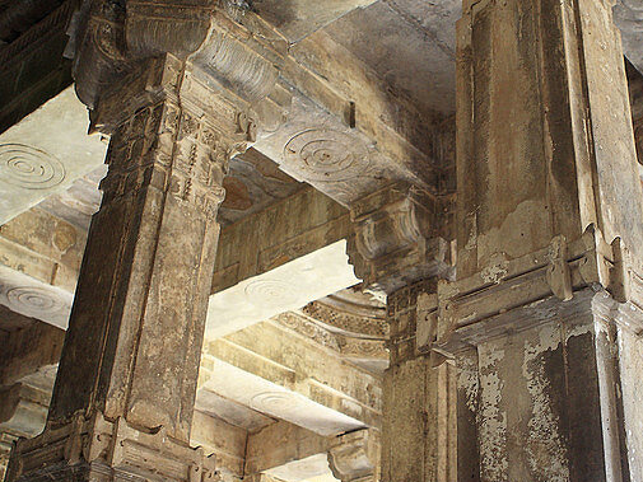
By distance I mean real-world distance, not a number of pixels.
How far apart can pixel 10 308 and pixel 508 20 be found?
754cm

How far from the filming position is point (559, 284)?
275 cm

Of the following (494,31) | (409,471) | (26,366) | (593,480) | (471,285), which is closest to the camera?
(593,480)

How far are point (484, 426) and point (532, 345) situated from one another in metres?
0.31

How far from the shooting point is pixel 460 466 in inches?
116

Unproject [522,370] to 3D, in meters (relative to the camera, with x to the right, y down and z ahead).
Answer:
(0.65, 0.42, 2.88)

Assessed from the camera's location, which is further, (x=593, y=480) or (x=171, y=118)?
(x=171, y=118)

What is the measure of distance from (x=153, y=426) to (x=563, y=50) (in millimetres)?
2526

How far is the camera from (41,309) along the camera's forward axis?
31.5ft

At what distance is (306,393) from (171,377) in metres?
5.98

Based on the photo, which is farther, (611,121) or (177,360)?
(177,360)

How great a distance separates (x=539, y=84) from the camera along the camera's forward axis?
10.9ft

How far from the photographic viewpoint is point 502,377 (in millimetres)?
2930

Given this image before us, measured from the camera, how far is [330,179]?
279 inches

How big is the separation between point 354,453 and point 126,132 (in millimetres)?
6472

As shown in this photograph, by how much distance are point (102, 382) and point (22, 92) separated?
3.37 meters

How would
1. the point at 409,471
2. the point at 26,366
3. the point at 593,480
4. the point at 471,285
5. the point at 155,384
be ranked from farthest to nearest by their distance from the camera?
the point at 26,366 → the point at 409,471 → the point at 155,384 → the point at 471,285 → the point at 593,480

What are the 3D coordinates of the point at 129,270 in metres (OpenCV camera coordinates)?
(-0.94, 0.14, 4.72)

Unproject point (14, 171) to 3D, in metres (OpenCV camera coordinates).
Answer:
(-2.30, -0.53, 7.31)

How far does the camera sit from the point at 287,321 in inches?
421

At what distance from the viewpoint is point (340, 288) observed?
875 centimetres

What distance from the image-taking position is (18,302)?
9481mm

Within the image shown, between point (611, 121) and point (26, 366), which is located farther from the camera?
point (26, 366)
